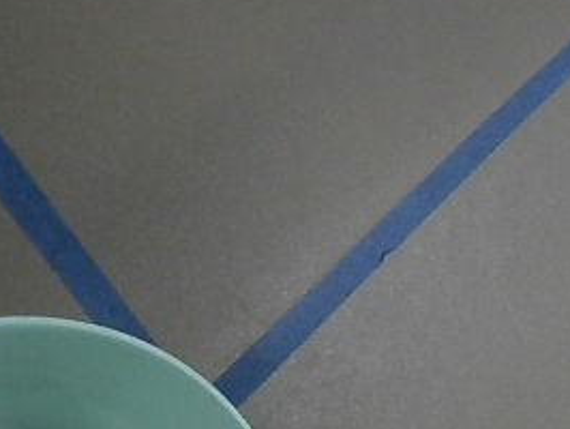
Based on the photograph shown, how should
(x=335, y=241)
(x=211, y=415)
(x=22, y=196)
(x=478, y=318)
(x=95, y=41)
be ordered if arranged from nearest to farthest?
(x=211, y=415)
(x=22, y=196)
(x=95, y=41)
(x=335, y=241)
(x=478, y=318)

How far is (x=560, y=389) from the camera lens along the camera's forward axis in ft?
1.087

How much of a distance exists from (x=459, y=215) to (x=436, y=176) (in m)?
0.015

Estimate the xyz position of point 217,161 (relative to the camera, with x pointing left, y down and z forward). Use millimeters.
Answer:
(18, -14, 277)

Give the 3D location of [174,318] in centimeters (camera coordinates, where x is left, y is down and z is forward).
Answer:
(2.9, 2.7, 25.8)

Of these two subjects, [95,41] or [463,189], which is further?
[463,189]

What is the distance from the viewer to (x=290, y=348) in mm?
276

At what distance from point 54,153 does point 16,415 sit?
0.219 ft

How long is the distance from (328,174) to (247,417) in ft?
0.255

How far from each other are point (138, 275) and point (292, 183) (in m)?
0.057

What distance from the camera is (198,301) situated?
26.3cm

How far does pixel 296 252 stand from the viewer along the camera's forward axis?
0.284 m

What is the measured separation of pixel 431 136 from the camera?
1.062 feet

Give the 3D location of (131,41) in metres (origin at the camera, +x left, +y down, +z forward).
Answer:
(0.040, -0.045, 0.271)

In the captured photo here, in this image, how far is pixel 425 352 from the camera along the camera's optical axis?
0.302 m

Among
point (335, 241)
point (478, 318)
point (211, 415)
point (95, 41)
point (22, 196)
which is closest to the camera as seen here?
point (211, 415)

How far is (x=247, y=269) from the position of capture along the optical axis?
274mm

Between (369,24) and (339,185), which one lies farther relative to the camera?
(369,24)

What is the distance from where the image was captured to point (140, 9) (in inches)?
10.82

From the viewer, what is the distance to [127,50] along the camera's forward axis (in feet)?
0.884

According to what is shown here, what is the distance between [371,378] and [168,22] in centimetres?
11.6

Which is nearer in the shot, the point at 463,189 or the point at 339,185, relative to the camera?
the point at 339,185
